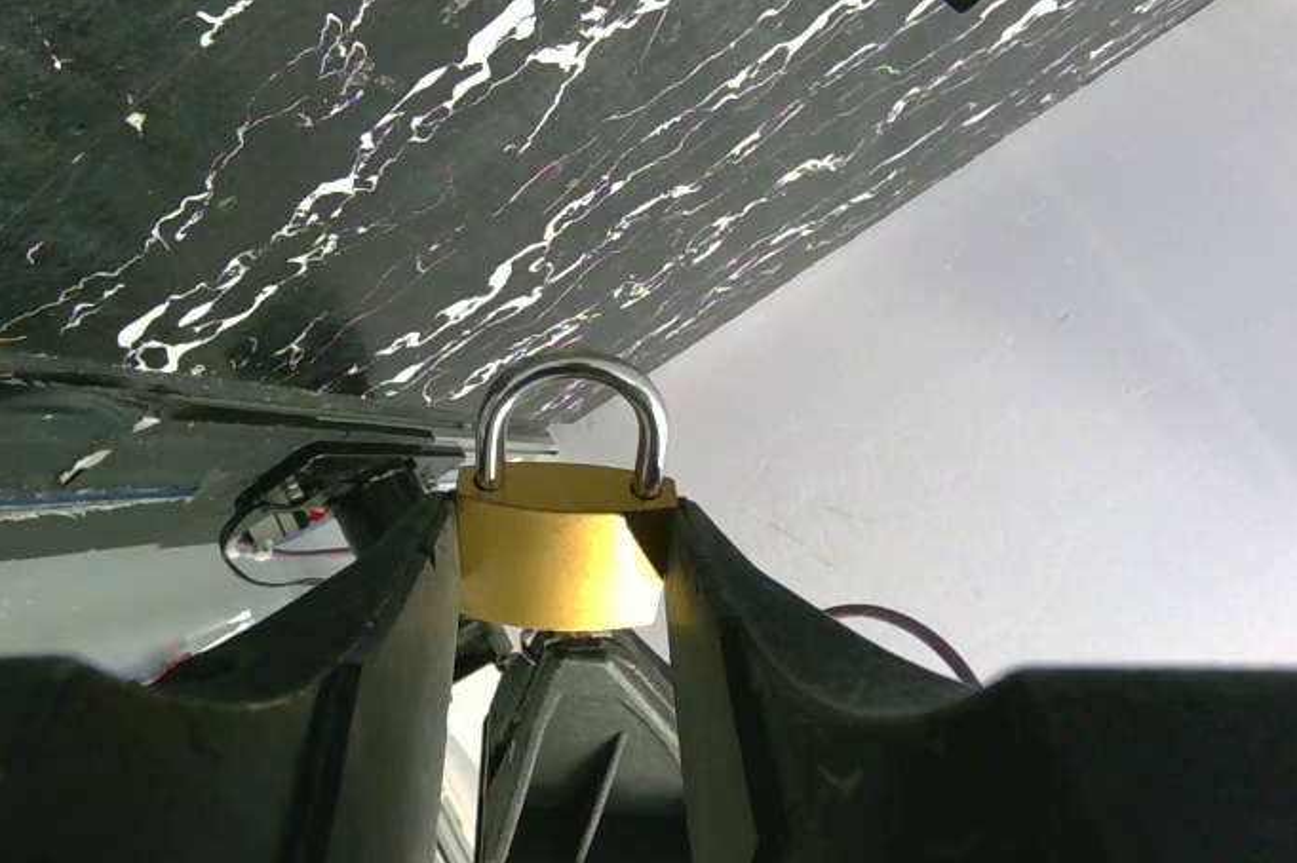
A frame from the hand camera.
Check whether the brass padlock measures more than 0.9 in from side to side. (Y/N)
Y.
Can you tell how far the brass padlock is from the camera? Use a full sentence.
The brass padlock lies at roughly 5.3 in from the camera.
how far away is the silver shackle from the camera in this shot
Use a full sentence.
Looking through the camera, the silver shackle is about 5.2 in away.
